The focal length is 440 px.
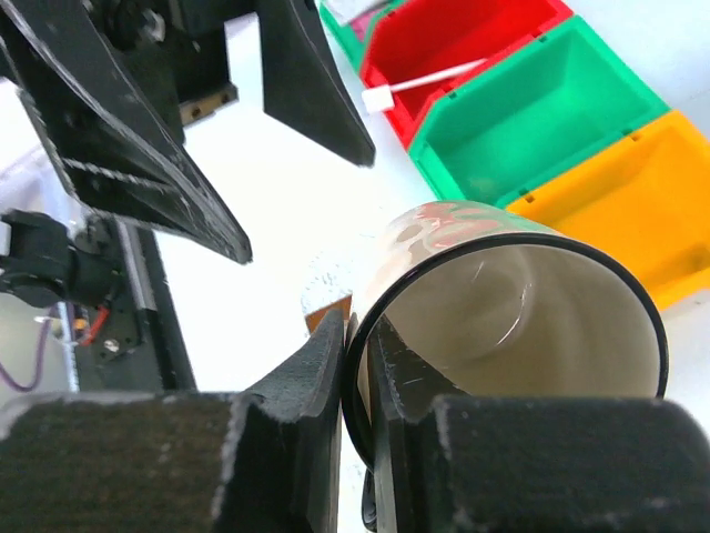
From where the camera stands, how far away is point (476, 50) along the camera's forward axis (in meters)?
0.49

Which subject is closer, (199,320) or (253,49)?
(199,320)

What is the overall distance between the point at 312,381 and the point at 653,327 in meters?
0.10

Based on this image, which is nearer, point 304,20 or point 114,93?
point 114,93

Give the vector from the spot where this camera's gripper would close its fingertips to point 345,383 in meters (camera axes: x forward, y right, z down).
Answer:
(-0.065, -0.002, 0.005)

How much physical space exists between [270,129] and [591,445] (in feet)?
1.88

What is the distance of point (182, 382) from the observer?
49.6 centimetres

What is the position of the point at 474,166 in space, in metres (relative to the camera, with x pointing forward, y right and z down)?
(0.450, 0.118, -0.107)

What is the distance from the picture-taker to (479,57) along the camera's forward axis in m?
0.48

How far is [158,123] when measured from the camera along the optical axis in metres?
0.15

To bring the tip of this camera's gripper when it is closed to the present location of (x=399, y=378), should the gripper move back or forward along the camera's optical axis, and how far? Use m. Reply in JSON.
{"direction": "back", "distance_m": 0.062}

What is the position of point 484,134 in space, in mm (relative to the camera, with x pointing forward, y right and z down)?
(454, 130, -141)

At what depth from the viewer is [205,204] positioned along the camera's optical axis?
164 millimetres

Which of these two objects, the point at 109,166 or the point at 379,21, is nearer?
the point at 109,166

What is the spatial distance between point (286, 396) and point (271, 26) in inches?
7.81

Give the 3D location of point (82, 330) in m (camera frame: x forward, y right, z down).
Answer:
(0.561, -0.363, 0.079)

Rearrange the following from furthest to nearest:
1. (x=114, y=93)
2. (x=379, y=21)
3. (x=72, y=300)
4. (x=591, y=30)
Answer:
1. (x=72, y=300)
2. (x=379, y=21)
3. (x=591, y=30)
4. (x=114, y=93)

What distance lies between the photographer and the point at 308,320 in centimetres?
37.3

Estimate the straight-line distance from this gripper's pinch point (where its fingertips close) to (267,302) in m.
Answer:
0.35

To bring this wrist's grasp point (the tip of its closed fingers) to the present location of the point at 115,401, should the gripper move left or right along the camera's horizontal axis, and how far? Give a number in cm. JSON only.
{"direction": "left", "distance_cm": 1.8}

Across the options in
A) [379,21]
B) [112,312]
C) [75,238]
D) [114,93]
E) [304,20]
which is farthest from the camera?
[75,238]

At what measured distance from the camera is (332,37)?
563 mm

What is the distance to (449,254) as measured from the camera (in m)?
0.11

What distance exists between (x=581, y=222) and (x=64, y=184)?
393mm

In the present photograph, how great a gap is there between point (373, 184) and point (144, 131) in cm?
34.9

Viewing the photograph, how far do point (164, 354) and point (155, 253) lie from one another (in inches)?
5.35

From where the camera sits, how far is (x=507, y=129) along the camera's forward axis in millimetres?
449
